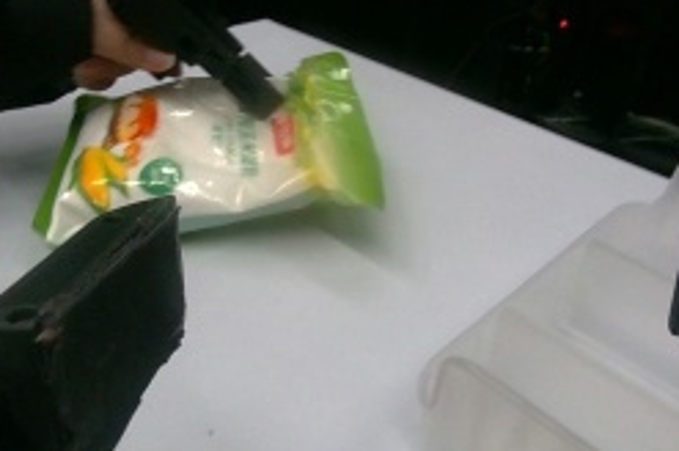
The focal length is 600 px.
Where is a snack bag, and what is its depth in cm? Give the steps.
Position in the image: (160, 141)
Edge pixels: (57, 166), (365, 128)
Apparent span = sqrt((365 - 57)^2 + (166 - 128)^2) = 310 px
Actual span: about 19.2 cm
Depth = focal length * actual span / apparent span = 600 * 19.2 / 310 = 37.2 cm
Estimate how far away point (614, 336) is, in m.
0.32
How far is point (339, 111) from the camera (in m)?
0.38
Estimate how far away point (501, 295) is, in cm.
35.6
